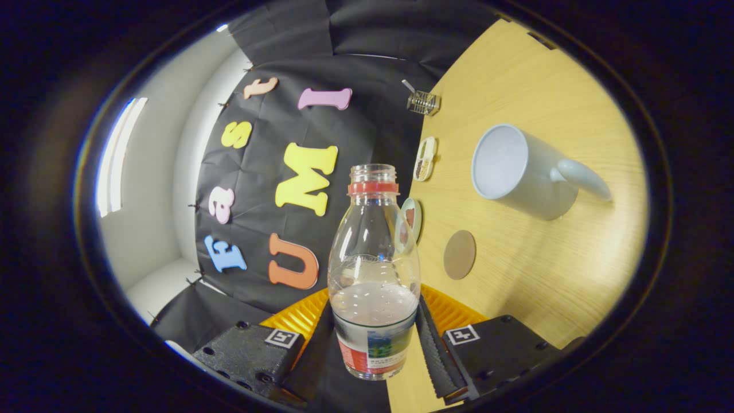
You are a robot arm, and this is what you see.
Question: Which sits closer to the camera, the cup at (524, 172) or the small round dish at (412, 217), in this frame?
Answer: That would be the cup.

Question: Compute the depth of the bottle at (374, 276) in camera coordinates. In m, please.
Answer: The depth is 0.096 m.

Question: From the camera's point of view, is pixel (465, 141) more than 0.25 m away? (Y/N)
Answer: Y

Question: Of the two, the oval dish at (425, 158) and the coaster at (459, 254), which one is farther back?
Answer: Looks like the oval dish.

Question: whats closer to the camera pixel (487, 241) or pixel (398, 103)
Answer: Pixel (487, 241) is closer to the camera.

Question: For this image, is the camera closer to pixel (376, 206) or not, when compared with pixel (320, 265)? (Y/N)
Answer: Y

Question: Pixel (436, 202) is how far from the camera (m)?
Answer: Looks like 0.469 m.

